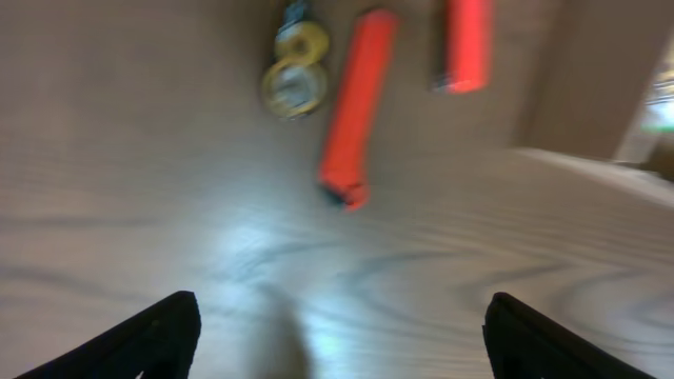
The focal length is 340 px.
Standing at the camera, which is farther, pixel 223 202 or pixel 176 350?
pixel 223 202

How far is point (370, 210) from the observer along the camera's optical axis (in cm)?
28.3

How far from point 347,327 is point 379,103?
19.4 cm

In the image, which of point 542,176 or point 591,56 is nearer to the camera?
point 591,56

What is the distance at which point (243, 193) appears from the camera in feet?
0.87

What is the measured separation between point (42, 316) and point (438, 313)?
32.6 cm

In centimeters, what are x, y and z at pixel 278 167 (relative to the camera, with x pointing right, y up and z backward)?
(-4.7, 1.7, -26.5)

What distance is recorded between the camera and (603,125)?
8.49 inches

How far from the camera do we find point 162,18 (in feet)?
0.76

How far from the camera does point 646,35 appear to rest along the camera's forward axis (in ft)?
0.68

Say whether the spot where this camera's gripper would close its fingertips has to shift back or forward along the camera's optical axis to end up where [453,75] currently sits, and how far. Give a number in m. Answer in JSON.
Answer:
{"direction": "forward", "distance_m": 0.137}

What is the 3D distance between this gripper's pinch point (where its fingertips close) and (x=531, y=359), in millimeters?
48

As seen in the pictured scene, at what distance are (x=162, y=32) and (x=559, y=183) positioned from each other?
34.1cm

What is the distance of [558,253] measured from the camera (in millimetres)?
317

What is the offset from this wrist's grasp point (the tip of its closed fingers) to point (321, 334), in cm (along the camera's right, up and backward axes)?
(-1.4, -9.3, -20.5)

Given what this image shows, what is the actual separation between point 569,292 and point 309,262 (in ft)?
0.83

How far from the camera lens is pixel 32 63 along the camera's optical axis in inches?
8.96

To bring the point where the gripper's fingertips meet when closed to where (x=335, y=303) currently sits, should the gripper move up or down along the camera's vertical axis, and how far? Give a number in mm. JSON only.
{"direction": "down", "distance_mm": 65}

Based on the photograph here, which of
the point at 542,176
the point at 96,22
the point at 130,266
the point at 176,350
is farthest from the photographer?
the point at 542,176

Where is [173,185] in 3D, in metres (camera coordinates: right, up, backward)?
(-0.125, 0.003, -0.257)

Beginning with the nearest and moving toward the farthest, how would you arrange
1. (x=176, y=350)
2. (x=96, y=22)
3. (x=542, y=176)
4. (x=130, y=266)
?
(x=176, y=350)
(x=96, y=22)
(x=130, y=266)
(x=542, y=176)

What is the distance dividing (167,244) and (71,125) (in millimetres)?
107

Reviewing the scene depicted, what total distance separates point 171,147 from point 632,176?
0.31 meters

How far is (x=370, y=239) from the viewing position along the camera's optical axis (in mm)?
288

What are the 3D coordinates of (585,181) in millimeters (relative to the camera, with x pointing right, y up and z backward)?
(221, 8, -304)

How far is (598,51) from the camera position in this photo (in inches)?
9.38
